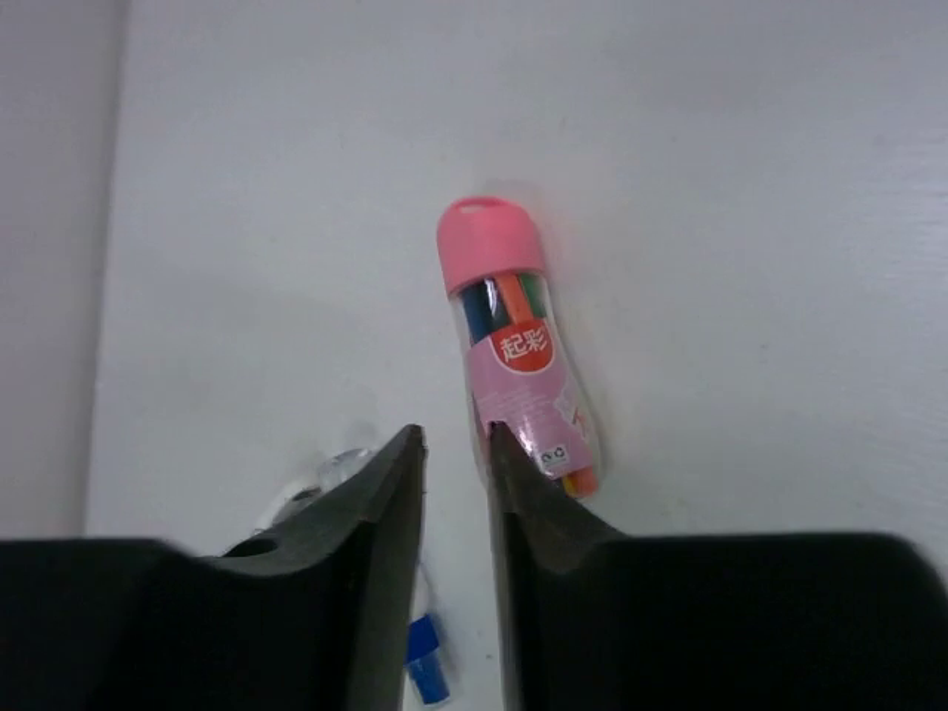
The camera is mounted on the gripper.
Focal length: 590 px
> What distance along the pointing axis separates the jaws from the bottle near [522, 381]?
6.0 centimetres
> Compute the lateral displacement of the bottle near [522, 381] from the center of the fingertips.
right 2.3 centimetres
